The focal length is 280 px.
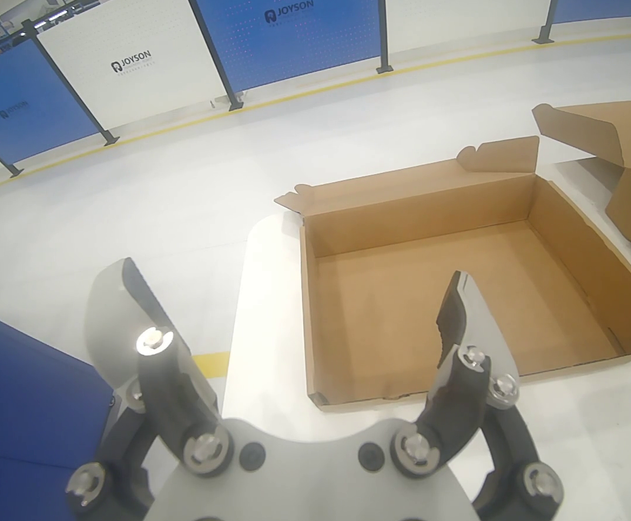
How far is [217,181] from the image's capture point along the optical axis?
2081 millimetres

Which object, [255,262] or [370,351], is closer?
[370,351]

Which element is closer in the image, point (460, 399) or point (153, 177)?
point (460, 399)

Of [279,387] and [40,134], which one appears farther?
[40,134]

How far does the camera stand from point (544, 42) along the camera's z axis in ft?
8.223

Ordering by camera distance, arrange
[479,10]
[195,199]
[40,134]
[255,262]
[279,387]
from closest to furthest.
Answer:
1. [279,387]
2. [255,262]
3. [195,199]
4. [479,10]
5. [40,134]

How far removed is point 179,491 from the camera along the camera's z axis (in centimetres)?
5.6

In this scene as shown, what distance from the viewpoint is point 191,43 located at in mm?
2509

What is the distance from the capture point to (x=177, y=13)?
2.310m

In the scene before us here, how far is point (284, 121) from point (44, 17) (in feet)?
7.934

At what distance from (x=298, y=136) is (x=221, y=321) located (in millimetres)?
1628

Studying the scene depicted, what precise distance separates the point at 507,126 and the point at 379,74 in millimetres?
1463

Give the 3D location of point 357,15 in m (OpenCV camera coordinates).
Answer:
(0.366, -2.134, 2.364)

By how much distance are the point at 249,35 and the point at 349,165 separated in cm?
174.7

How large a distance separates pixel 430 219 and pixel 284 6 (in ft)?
9.424

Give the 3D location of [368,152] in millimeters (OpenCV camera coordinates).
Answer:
(362, -738, 1910)

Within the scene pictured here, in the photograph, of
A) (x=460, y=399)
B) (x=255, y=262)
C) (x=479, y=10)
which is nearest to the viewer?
(x=460, y=399)

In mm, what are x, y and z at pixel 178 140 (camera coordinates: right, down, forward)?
(-1339, -1178, 2712)

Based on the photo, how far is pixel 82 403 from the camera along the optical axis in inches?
37.65

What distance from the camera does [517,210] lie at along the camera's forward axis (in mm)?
377

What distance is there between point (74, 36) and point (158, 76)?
77.9 cm

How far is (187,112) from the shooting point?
10.116 feet

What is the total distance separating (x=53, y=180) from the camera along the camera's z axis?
110.53 inches
